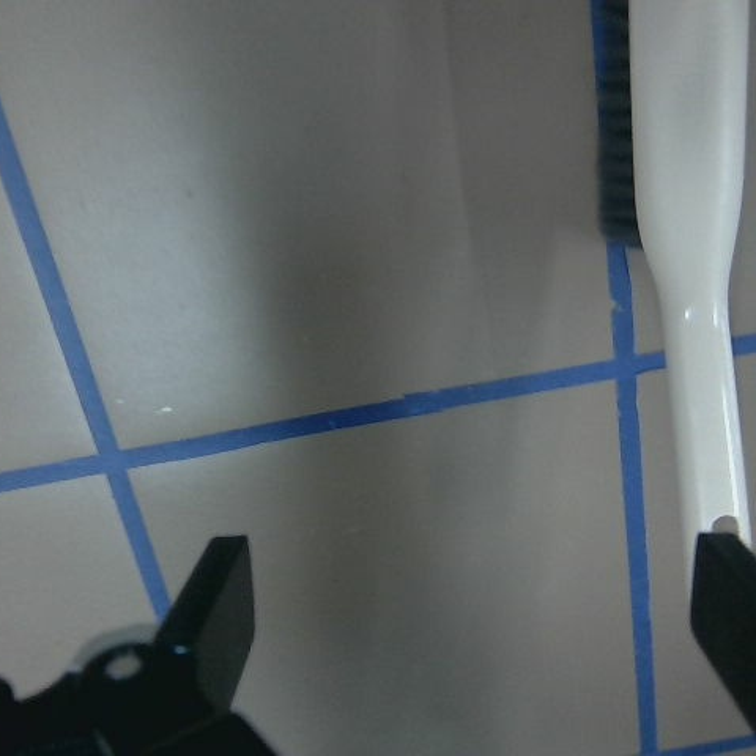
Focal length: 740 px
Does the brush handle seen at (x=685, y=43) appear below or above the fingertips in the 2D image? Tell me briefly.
In the 2D image, the brush handle seen at (x=685, y=43) is above the fingertips.

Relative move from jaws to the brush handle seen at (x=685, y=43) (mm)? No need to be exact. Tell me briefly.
Head 73 millimeters right, 127 millimeters up and 107 millimeters forward.

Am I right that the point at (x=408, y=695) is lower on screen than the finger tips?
Yes.

